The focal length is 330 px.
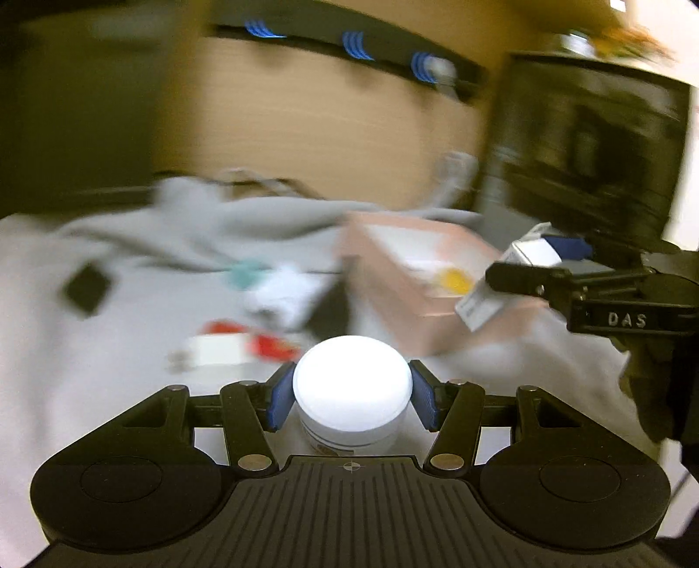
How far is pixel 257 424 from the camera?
7.7 centimetres

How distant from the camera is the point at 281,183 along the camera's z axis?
19.12 inches

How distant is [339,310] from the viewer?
278mm

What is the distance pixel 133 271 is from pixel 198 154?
205mm

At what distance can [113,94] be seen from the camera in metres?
0.213

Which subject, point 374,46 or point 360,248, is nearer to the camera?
point 360,248

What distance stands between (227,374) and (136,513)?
0.197 m

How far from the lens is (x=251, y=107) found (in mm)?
410

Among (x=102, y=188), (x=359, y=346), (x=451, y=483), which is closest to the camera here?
(x=451, y=483)

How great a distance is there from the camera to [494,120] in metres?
0.510

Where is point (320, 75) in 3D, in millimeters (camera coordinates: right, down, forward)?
(-53, -332, 426)

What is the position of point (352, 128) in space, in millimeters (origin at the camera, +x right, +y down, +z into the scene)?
(-3, -268, 497)

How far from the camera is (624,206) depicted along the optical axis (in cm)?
34.3

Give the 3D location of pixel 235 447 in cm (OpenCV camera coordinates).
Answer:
(-2.7, 3.6, 6.5)

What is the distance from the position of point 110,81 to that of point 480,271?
52.3 cm

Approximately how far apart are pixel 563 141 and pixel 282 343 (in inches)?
19.82

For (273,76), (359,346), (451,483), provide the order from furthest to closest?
(273,76) → (359,346) → (451,483)

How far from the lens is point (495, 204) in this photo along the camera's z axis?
54.1 centimetres

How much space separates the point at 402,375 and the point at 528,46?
848mm

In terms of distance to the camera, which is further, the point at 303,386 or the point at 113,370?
the point at 113,370

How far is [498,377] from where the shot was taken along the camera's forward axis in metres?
0.286

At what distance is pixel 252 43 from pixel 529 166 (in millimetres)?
490

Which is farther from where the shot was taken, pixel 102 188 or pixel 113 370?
pixel 102 188
